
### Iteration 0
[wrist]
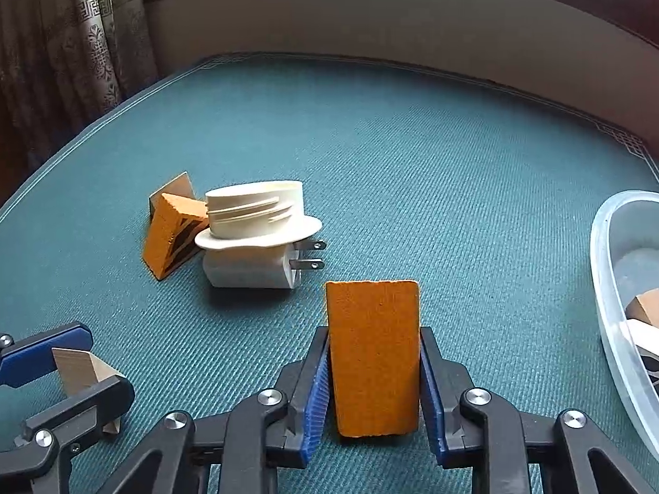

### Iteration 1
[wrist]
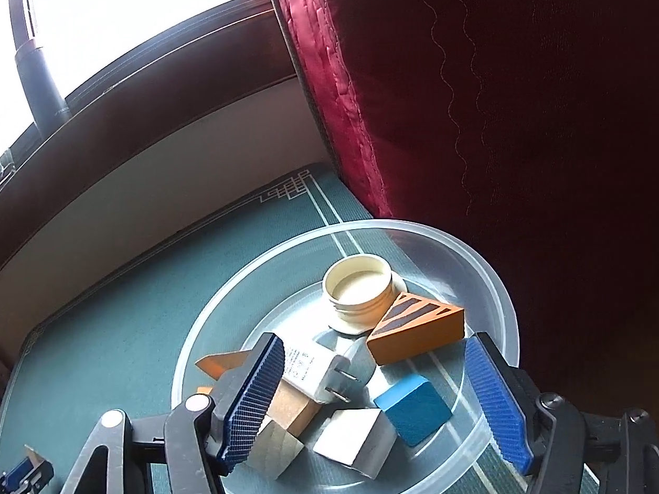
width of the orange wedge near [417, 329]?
About 5.6 cm.
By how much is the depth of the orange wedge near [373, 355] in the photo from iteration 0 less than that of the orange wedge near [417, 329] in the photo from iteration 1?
7.9 cm.
